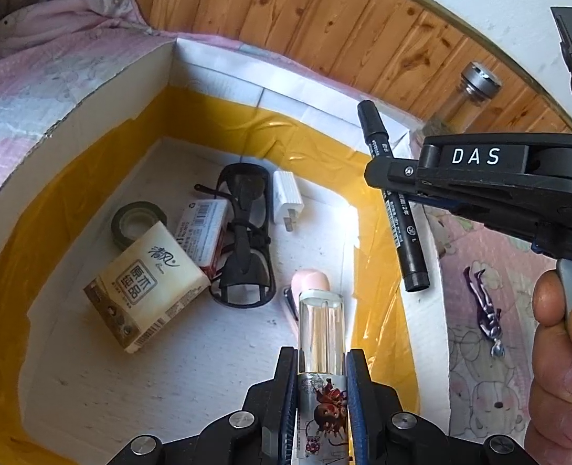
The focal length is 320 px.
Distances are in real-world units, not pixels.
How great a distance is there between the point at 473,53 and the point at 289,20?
346mm

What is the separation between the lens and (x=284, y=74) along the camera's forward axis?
24.5 centimetres

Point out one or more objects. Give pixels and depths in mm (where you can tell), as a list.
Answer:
- red-and-white packet (204, 231): 246 mm
- clear lighter (322, 378)
- open cardboard box (68, 146): 153 mm
- white plug (287, 199): 286 mm
- marker (394, 204): 171 mm
- tissue pack (146, 294): 191 mm

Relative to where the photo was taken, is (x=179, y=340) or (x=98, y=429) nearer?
(x=98, y=429)

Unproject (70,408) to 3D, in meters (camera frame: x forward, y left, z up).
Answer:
(0.155, 0.148, -0.108)

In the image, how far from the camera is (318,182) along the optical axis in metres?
0.32

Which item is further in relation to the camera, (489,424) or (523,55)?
(523,55)

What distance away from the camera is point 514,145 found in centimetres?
7.7

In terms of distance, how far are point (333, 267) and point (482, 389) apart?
0.684ft

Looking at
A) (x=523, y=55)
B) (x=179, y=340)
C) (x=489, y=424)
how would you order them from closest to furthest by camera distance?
(x=179, y=340)
(x=489, y=424)
(x=523, y=55)

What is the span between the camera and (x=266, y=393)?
0.09 metres

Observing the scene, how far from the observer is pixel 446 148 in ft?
0.34

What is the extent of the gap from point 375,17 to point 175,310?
55.3 cm

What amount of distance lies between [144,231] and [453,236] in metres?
0.37

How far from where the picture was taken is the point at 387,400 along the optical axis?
0.08 m

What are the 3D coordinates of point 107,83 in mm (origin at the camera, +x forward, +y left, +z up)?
(167, 113, 96)

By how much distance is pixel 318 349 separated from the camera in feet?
0.36

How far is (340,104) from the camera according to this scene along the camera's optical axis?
0.26 m
